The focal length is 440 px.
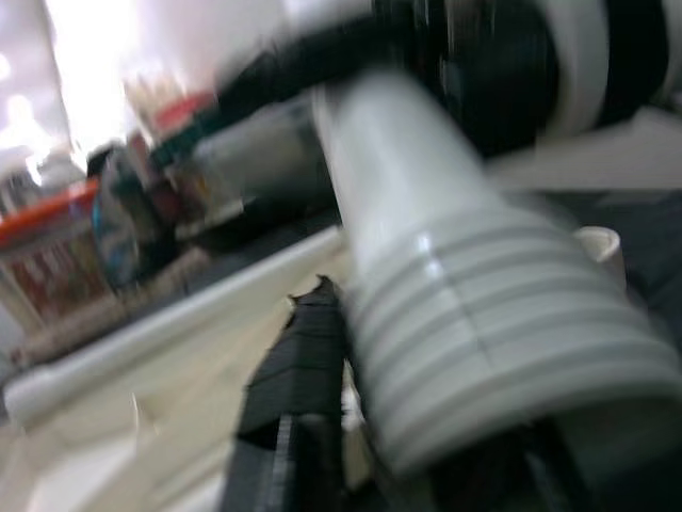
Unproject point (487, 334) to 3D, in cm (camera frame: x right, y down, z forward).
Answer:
(2.0, 1.1, 6.1)

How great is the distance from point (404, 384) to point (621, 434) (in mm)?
33

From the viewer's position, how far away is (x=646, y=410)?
2.44 inches

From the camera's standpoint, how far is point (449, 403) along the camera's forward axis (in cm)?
5.9

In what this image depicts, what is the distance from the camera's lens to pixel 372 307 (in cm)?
7.5

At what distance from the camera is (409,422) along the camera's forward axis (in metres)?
0.062

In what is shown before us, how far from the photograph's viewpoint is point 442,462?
0.062 meters

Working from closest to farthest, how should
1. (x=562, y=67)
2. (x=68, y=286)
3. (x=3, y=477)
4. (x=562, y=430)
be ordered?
(x=562, y=430) → (x=562, y=67) → (x=3, y=477) → (x=68, y=286)

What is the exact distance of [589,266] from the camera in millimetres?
70

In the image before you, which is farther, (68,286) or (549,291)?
(68,286)

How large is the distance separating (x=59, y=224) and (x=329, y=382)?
1.132 m

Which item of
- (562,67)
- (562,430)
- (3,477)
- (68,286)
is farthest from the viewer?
(68,286)

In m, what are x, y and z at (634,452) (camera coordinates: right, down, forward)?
(0.043, 0.029, 0.064)

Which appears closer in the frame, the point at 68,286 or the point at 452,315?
the point at 452,315

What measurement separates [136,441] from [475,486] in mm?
344

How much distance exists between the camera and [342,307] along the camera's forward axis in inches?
3.42

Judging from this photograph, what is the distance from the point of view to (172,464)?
0.294 meters

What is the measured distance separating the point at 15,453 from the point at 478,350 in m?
0.491

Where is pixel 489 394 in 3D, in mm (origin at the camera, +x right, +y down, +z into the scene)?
(19, 18, 57)

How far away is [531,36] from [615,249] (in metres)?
0.209

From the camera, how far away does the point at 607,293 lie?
0.066m

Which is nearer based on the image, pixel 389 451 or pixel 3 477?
pixel 389 451
